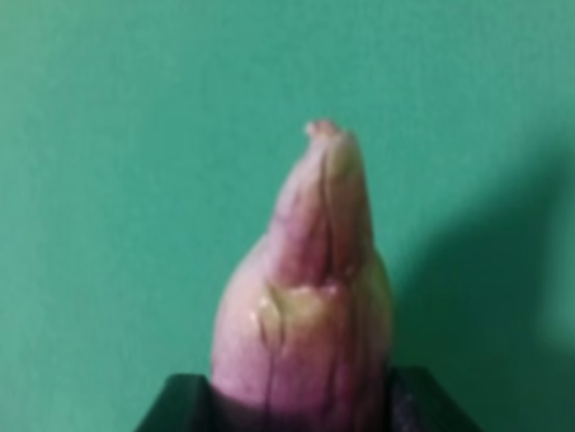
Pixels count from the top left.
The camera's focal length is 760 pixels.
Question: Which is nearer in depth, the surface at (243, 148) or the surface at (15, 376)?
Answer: the surface at (243, 148)

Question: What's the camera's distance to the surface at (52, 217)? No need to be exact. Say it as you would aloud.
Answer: seventeen centimetres

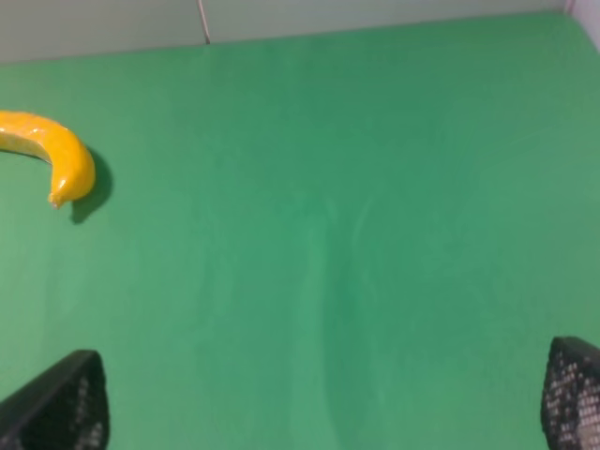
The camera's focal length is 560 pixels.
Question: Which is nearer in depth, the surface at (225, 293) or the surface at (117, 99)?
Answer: the surface at (225, 293)

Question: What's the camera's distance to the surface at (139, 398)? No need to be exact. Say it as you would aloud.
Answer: thirty-seven centimetres

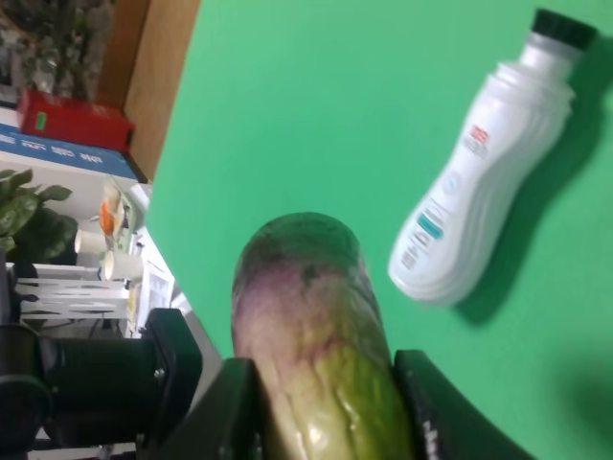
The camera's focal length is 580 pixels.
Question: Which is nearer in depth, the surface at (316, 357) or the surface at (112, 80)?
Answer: the surface at (316, 357)

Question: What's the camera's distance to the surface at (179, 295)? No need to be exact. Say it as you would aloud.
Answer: one hundred sixteen centimetres

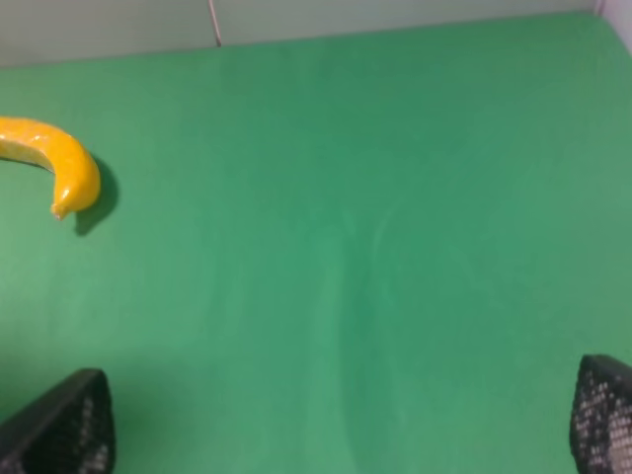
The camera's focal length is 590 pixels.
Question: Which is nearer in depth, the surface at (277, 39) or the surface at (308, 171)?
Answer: the surface at (308, 171)

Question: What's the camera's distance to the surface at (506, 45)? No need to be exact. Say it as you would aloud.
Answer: sixty-two centimetres

